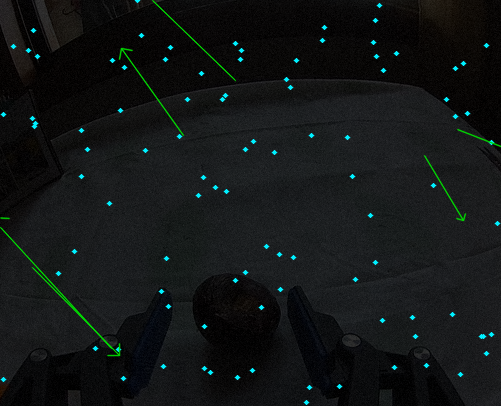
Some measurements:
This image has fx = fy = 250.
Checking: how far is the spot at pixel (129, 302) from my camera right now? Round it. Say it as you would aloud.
Fourteen centimetres
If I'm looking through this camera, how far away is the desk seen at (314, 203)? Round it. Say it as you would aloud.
Eighteen centimetres
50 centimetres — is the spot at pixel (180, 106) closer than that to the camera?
Yes
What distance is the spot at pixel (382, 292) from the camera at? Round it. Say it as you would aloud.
Twelve centimetres
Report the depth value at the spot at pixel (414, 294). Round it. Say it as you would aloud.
Twelve centimetres
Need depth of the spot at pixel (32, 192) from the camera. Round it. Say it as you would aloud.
Twenty-seven centimetres
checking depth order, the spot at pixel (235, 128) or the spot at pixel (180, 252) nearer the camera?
The spot at pixel (180, 252)
